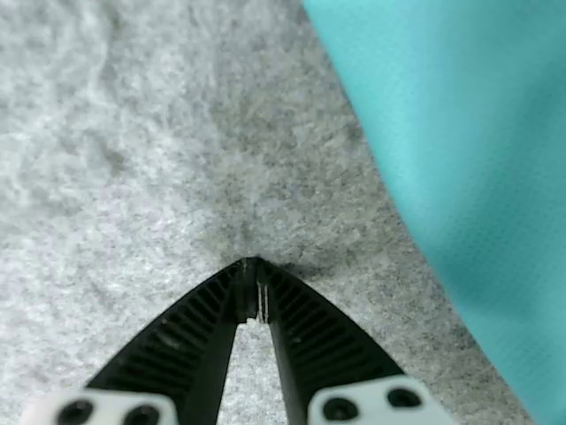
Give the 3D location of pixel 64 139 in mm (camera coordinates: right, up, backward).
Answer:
(-59, 19, -114)

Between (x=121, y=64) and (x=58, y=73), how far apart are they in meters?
0.017

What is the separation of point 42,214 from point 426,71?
120mm

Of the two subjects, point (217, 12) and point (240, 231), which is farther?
point (240, 231)

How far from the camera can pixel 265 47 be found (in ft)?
0.335

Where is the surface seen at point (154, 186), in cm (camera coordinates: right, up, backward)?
(-3.6, 0.6, -12.3)

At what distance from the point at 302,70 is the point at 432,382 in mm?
143

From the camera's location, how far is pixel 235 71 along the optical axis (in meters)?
0.105

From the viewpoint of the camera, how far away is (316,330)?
0.095 m

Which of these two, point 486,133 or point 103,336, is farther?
point 103,336

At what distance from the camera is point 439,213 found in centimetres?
11.8

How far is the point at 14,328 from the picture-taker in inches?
6.05

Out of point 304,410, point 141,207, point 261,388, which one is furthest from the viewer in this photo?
point 261,388

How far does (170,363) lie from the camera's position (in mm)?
83

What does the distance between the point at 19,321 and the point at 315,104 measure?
135 millimetres

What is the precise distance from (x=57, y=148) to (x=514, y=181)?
12.8 cm

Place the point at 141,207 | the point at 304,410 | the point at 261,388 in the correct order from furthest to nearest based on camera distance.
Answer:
1. the point at 261,388
2. the point at 141,207
3. the point at 304,410

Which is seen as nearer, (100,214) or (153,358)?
(153,358)

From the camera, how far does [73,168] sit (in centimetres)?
11.9

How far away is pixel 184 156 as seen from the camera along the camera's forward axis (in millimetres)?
118

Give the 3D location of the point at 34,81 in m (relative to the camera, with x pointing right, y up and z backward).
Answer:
(-0.062, 0.033, -0.106)

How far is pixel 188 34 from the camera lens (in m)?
0.100

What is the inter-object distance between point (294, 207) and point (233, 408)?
99 mm
